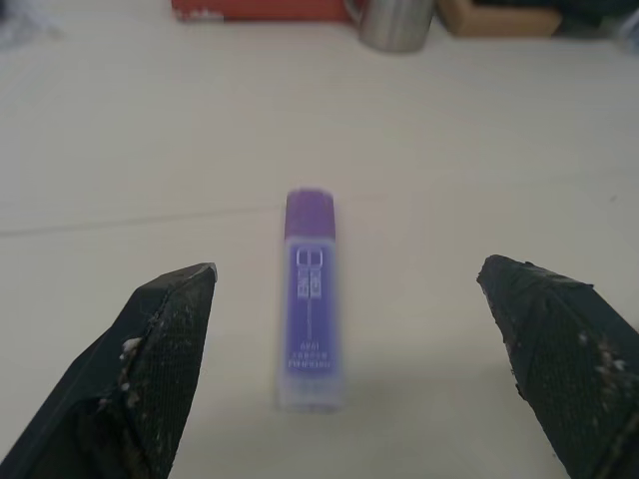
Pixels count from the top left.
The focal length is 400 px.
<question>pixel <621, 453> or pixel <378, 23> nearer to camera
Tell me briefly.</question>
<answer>Looks like pixel <621, 453>.</answer>
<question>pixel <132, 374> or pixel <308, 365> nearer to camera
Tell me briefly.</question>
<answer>Looks like pixel <132, 374>.</answer>
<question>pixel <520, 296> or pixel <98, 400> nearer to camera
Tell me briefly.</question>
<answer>Looks like pixel <98, 400>.</answer>
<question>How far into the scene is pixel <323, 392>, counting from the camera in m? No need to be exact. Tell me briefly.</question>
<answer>About 0.15 m from the camera.</answer>
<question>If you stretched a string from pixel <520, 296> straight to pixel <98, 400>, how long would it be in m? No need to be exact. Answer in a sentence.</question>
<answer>It's about 0.08 m.</answer>
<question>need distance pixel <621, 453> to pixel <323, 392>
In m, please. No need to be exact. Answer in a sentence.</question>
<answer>It's about 0.11 m.</answer>
